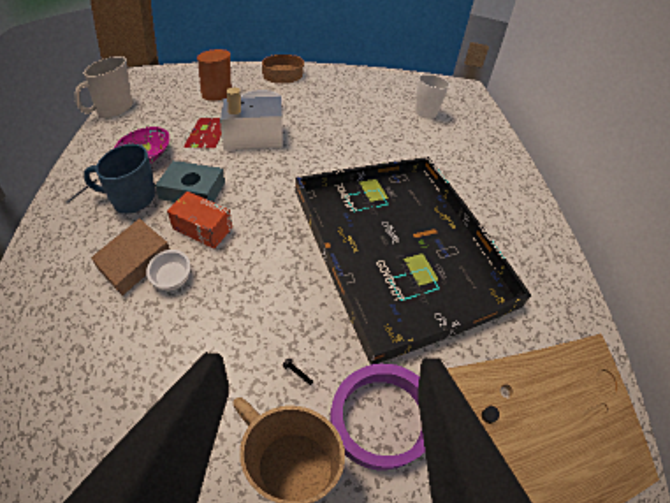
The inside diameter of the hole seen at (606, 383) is 1.4 inches.
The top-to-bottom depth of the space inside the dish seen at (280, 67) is 0.9 inches.
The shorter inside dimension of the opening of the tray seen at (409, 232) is 7.4 inches.
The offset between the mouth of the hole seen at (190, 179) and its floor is 0.7 inches.
